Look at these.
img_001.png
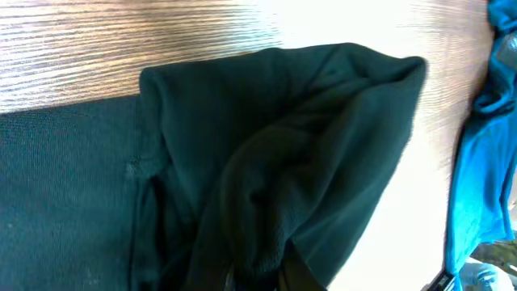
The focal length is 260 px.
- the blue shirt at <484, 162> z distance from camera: 0.483m
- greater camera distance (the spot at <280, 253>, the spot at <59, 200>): The spot at <59, 200>
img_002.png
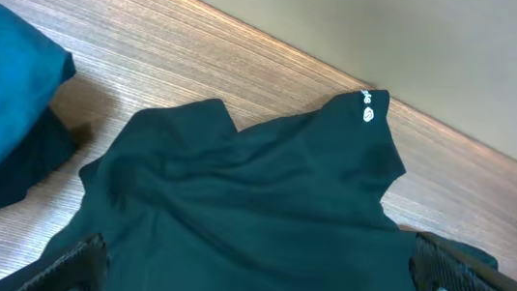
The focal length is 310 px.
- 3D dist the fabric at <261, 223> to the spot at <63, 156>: 0.217m
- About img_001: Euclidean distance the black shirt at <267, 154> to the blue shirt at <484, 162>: 0.534m
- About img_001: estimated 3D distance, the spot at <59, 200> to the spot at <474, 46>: 0.520m
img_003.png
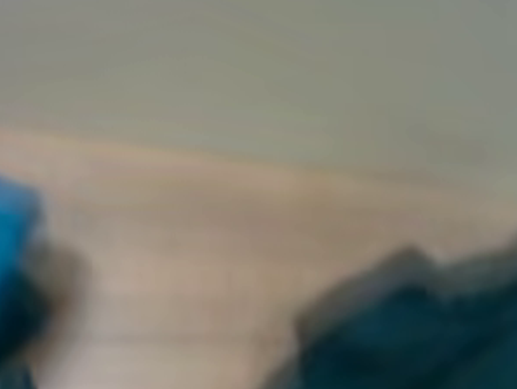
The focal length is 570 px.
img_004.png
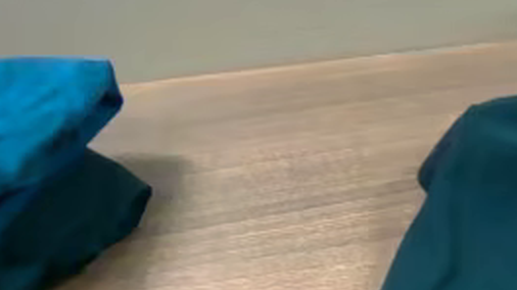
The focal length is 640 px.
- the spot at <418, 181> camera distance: 0.417m
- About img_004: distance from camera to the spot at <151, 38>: 0.619m
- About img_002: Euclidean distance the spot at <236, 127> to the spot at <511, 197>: 0.484m
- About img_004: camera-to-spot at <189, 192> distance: 0.454m
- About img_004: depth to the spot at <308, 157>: 0.469m
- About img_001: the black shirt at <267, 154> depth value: 0.150m
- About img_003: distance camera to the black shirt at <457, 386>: 0.506m
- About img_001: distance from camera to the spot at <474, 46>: 0.384m
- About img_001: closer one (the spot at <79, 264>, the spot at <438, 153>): The spot at <79, 264>
